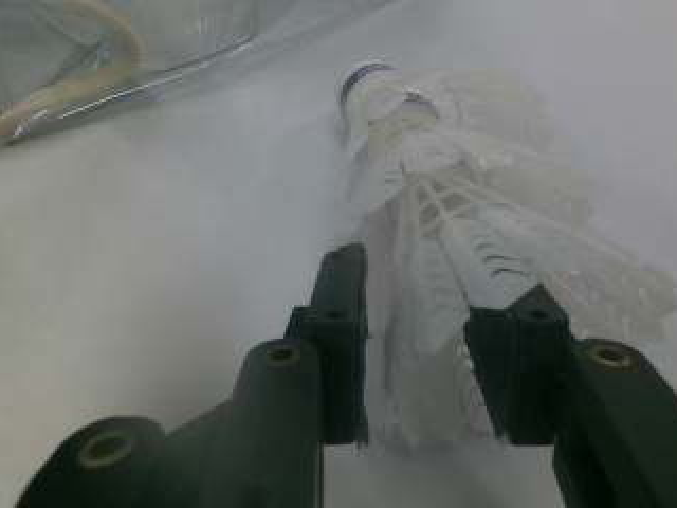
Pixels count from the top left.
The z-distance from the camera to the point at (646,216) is 144mm.
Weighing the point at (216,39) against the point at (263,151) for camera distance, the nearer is the point at (263,151).
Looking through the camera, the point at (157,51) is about 216mm away.
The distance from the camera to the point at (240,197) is 167mm.
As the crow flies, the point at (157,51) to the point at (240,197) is 99mm.
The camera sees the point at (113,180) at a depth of 178mm.
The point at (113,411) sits 128mm from the camera.
